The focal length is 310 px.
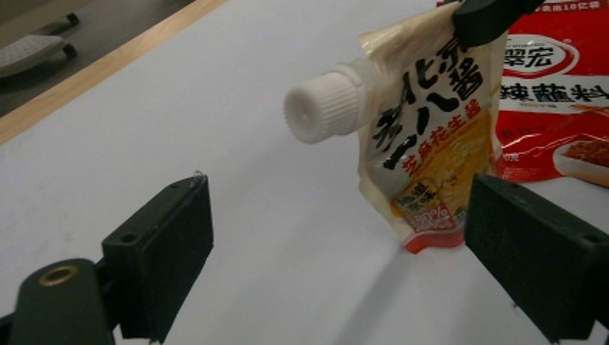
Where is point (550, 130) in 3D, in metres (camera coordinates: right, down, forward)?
(0.176, -0.030, 0.221)

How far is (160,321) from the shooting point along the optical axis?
0.234 ft

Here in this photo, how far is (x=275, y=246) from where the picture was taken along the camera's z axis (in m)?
0.221

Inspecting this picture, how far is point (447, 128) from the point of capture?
0.137 metres

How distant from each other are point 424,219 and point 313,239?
8.0 centimetres

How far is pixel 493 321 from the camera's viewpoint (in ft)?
0.586

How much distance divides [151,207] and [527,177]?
9.68 inches

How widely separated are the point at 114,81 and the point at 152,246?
365 millimetres

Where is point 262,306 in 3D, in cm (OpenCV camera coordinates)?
(-2.7, 8.6, 19.8)

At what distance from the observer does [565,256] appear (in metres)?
0.063

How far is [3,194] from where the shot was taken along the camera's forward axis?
27.6 cm

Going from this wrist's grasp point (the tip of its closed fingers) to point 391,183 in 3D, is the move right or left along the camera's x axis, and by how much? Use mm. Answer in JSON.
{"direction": "right", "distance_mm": 31}

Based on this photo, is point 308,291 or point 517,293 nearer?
point 517,293

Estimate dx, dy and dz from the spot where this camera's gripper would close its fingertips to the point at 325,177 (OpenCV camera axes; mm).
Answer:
(7, -3, 136)

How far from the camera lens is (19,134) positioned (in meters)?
0.323

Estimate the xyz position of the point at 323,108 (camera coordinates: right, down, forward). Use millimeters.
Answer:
(5, -19, 90)

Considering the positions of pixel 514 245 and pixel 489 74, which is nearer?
pixel 514 245

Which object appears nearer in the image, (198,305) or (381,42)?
(381,42)

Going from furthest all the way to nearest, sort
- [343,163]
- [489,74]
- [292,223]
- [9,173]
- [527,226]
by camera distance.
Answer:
[9,173] > [343,163] > [292,223] > [489,74] > [527,226]

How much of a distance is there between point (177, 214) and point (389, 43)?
81 mm

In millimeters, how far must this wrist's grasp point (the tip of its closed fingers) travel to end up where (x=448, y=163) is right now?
70

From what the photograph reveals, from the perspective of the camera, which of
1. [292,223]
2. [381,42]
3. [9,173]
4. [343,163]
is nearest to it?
[381,42]

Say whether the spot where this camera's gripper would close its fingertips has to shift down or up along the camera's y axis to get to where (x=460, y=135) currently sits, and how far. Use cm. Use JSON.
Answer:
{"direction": "up", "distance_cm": 2.4}

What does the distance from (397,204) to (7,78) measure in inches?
79.70

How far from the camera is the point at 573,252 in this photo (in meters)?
0.061

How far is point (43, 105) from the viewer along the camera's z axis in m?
0.376

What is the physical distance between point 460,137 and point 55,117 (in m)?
0.391
